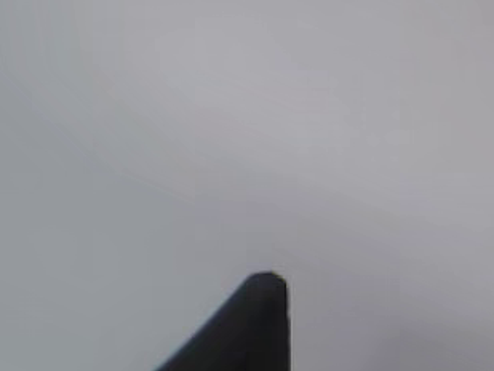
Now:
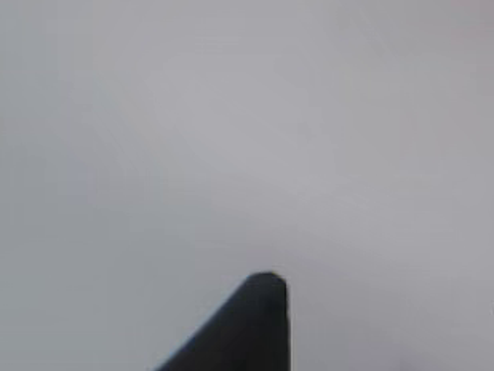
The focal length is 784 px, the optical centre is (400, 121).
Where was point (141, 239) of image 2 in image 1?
[143, 168]
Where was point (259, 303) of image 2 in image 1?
on the gripper
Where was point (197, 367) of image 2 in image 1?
on the gripper
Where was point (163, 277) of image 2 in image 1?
[166, 206]
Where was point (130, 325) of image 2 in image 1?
[133, 253]
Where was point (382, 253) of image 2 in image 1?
[387, 185]
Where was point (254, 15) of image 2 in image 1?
out of view
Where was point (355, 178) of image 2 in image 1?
[360, 109]
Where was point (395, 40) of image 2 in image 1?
out of view
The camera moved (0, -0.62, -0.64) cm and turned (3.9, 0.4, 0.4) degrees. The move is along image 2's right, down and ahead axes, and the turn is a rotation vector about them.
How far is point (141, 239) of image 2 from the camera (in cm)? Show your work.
Match in image 1: (143, 168)
Lens distortion: small
Corrected for the turn = (143, 168) rotated by (-3.9, -0.4, -0.4) degrees = (136, 224)
Disparity in y = 224 − 239 = -15 px
Pixels from centre = 224 − 121 = 103 px
Depth = (focal length × move down − pixels from centre × move ahead) / disparity = (784 × (-0.62) − 103 × (-0.64)) / (-15) = (-486.08 − (-65.92)) / (-15) = -420.16 / (-15) = 28.0 cm
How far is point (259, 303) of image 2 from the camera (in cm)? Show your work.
Match in image 1: it moves with the camera, so can't triangulate
Depth ≈ 10.5 cm
